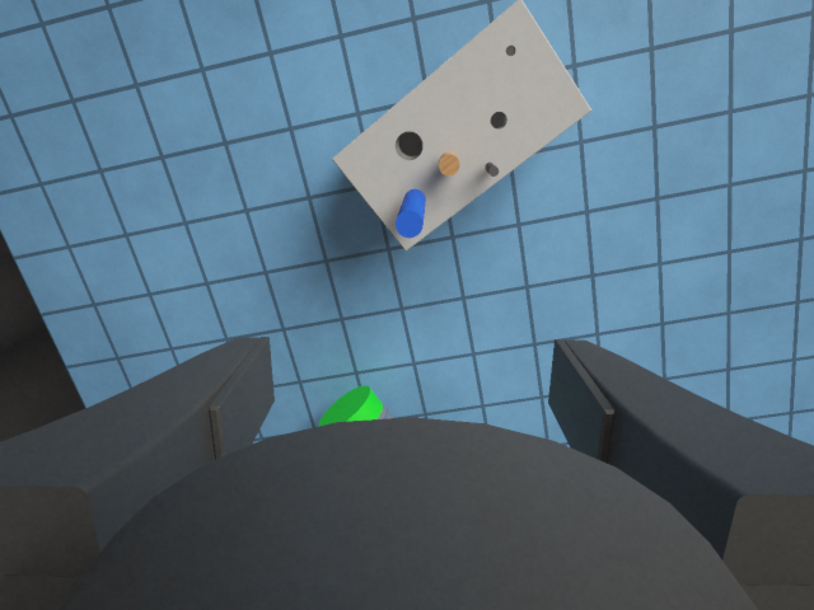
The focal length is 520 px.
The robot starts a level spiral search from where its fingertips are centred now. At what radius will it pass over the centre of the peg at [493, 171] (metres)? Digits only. 0.04
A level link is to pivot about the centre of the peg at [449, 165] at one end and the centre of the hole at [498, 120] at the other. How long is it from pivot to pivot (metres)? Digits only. 0.03
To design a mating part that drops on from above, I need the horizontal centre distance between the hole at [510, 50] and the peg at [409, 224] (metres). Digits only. 0.08
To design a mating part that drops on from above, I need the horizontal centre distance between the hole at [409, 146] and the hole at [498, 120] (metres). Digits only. 0.05
